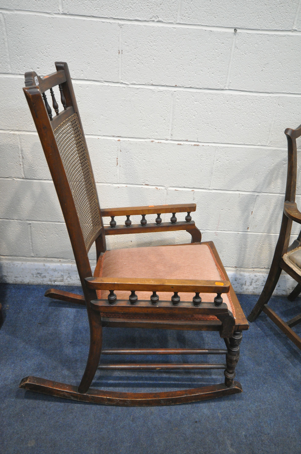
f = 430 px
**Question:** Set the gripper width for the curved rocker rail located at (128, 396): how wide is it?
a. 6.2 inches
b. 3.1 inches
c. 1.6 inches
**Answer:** c

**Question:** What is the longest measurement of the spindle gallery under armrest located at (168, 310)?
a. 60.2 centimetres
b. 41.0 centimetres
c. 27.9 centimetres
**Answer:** b

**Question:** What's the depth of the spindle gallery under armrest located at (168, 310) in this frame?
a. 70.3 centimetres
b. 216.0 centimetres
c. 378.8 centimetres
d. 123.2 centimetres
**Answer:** d

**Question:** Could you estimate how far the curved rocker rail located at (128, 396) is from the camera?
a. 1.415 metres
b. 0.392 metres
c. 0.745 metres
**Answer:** a

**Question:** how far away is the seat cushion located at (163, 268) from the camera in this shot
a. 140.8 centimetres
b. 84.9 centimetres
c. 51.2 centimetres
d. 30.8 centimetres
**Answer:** a

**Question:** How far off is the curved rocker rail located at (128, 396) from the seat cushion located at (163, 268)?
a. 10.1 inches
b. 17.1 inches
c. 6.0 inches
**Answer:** b

